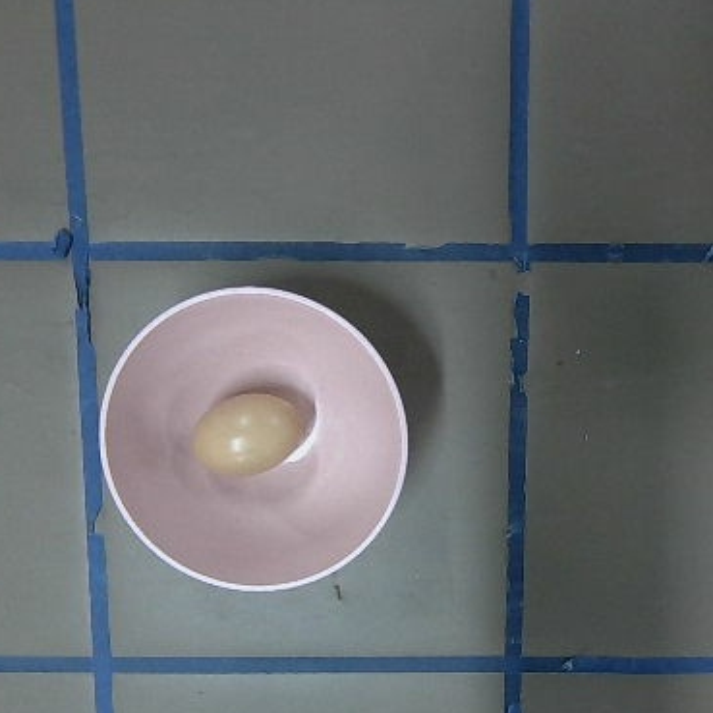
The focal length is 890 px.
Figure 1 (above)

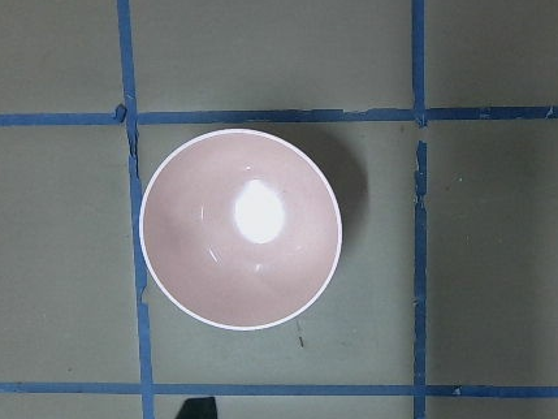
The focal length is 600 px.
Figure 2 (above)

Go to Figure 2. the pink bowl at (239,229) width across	5.9 inches
